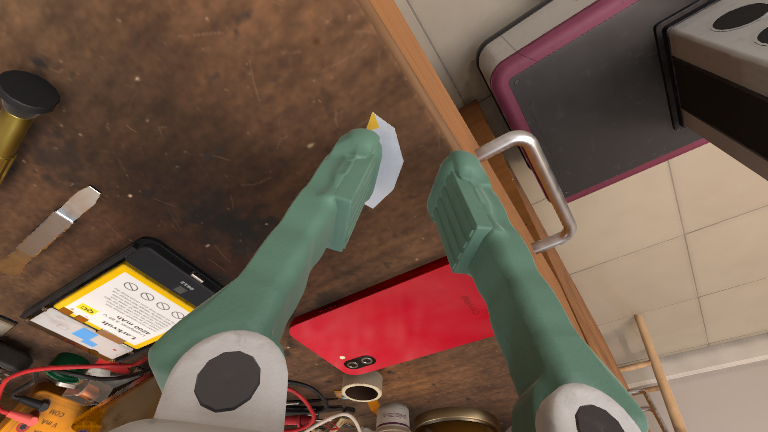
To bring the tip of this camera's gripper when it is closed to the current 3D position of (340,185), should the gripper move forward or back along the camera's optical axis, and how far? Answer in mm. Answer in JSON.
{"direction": "back", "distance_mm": 34}

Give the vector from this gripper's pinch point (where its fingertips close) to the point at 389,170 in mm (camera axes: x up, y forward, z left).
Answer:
(4, 20, 6)

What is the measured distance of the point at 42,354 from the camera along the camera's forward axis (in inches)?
11.01

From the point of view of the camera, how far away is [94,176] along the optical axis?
0.164 m

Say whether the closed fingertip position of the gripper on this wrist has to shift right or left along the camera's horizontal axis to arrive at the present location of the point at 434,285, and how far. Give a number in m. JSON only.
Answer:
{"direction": "right", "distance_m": 0.020}

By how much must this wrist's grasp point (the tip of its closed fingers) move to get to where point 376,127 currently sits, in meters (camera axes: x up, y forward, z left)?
(0.020, 0.007, 0.012)

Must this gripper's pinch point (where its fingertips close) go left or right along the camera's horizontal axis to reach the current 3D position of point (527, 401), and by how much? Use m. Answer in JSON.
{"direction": "right", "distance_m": 0.021}

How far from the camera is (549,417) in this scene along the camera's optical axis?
6.1 centimetres

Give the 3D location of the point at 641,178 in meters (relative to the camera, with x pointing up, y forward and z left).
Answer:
(0.113, 1.024, -0.773)

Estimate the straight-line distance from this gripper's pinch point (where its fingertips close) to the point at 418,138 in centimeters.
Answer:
2.0

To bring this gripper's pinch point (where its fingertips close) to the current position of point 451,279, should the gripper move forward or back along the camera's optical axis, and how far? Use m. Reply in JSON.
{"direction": "forward", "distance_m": 0.055}

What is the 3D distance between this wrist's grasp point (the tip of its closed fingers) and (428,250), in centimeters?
6.5

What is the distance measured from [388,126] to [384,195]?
0.035m

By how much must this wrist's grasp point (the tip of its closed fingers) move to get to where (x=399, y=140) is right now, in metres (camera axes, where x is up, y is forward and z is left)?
(0.016, 0.011, 0.002)

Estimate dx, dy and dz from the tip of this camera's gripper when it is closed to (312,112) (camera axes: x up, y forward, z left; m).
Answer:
(0.026, 0.005, 0.038)

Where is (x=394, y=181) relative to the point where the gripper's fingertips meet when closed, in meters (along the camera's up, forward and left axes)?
(-0.001, 0.024, 0.004)

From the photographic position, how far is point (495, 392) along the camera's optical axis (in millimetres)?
291

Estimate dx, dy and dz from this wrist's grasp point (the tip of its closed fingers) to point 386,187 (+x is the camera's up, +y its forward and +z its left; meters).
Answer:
(-0.003, 0.026, 0.007)
